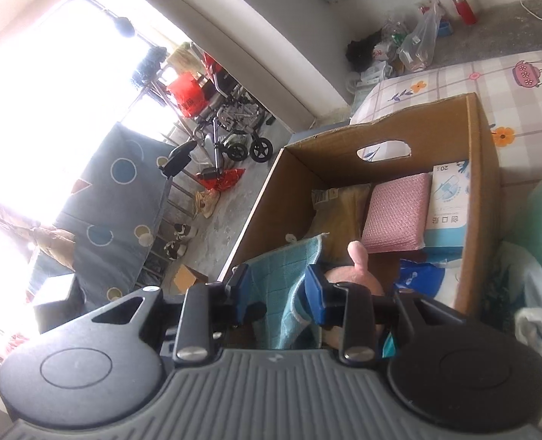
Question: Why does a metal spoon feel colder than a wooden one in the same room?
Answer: Metal conducts heat away from your hand faster than wood does.

Question: Give me the range from the camera to point (231, 192). Round it.
Answer: 2.1 m

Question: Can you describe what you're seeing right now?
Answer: My black gripper is over an open cardboard box holding assorted items, with a patterned cloth beside it and a cluttered grey floor beyond.

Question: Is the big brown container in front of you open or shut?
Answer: It is open at the top.

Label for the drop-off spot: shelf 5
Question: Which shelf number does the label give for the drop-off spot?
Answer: The label gives shelf 5.

Question: I'm trying to figure out how much farther back the point @ (358, 256) is than the box @ (480, 154). Any idea? Round it.
Answer: 0.1 m

Question: is point (413, 157) further away than 0.6 m from cam
Yes or no?
Answer: No

Question: How far off is the box @ (480, 154) from point (129, 121)? Round it.
Answer: 2.5 m

